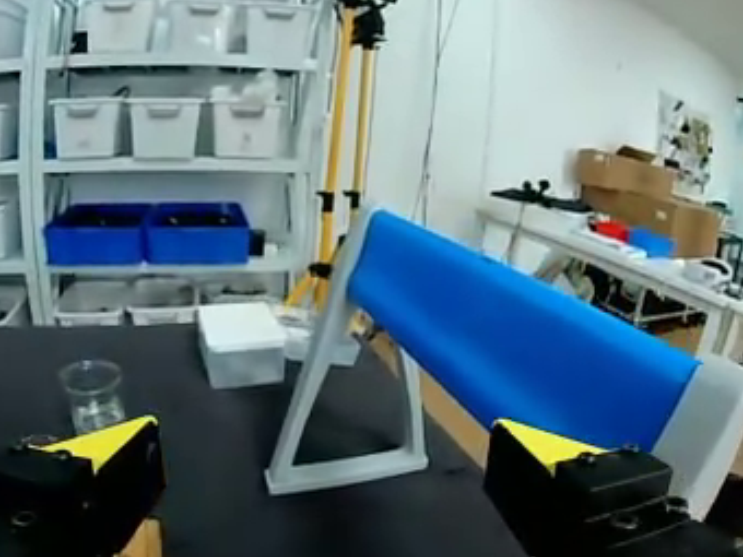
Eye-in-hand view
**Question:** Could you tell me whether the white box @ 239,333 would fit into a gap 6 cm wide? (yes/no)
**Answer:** no

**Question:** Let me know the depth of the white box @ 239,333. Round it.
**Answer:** Its depth is about 59 cm.

